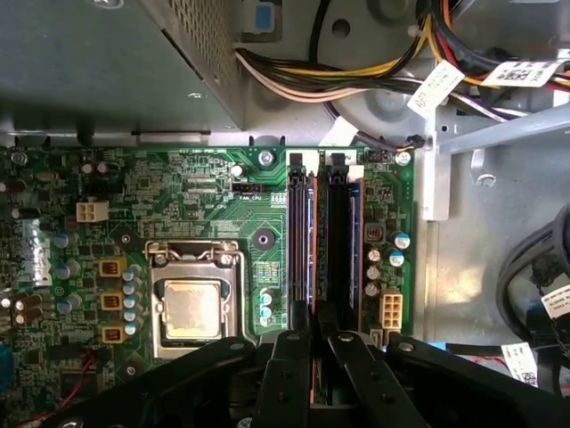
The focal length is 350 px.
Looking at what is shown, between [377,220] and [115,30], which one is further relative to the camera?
[377,220]

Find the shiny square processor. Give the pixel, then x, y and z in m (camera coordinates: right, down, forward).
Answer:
(191, 308), at (-0.051, 0.049, 0.190)

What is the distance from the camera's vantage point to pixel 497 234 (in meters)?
0.21

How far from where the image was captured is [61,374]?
7.78 inches

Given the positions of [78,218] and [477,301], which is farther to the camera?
[477,301]

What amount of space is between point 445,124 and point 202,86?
139 mm

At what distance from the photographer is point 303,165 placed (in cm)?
17.1

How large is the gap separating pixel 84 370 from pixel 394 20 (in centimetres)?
26.0

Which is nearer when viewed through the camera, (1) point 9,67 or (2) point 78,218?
(1) point 9,67

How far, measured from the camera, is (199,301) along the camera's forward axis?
0.19 meters

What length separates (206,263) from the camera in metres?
0.19

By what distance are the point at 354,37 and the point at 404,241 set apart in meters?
0.11

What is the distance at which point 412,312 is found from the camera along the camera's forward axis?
204 mm

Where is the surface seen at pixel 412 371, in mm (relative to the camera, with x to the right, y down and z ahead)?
(37, 45, 102)

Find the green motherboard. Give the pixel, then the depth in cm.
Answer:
(206,191), 18.9 cm

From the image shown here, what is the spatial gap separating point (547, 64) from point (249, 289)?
0.16m

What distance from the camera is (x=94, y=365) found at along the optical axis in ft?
0.65

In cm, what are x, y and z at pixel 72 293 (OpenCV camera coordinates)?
(-11.8, 4.2, 19.4)

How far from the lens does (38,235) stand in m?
0.19
